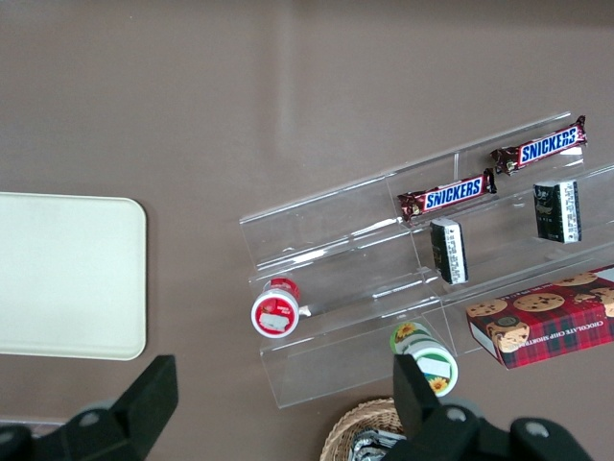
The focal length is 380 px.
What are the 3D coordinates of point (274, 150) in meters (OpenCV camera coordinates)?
(-0.057, -0.117, 0.575)

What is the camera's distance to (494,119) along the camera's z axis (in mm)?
566

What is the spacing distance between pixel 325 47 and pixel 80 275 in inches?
20.35

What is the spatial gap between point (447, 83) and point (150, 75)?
44.1 cm

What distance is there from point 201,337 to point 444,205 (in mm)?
419

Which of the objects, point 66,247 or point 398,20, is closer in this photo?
point 398,20

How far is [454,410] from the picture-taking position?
10.1cm

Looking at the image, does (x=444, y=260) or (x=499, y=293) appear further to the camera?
(x=499, y=293)

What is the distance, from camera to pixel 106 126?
57.9cm

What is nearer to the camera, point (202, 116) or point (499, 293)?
point (499, 293)

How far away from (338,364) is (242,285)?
0.193 meters

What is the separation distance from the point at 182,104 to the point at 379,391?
54.2 centimetres

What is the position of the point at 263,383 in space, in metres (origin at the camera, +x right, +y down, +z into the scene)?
(-0.079, 0.250, 0.611)

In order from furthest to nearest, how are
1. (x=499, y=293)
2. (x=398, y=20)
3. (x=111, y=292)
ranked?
(x=111, y=292) → (x=398, y=20) → (x=499, y=293)

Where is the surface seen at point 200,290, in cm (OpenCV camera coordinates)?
(-17.6, 9.9, 60.0)

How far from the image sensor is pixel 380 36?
0.558 meters

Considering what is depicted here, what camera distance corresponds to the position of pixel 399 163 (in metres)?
0.572

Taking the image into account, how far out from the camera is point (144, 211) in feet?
1.929

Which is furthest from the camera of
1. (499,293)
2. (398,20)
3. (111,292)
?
(111,292)

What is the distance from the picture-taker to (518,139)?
0.565 meters

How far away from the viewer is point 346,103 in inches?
22.32

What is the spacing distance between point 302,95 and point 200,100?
154mm

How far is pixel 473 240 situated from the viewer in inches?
22.89
